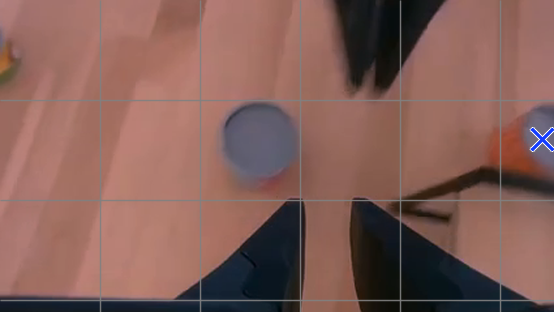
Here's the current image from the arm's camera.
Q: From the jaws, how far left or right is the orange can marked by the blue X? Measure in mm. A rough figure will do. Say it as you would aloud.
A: two hundred thirty-one millimetres right
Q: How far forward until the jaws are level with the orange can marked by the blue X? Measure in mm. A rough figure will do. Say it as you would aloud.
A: two hundred seventy-six millimetres
